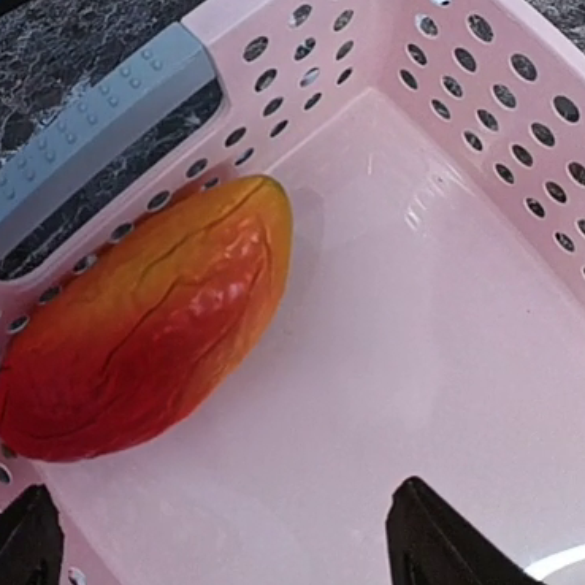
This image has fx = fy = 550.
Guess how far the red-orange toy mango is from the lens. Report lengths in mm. 137 millimeters.
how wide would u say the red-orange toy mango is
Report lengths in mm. 49 millimeters.
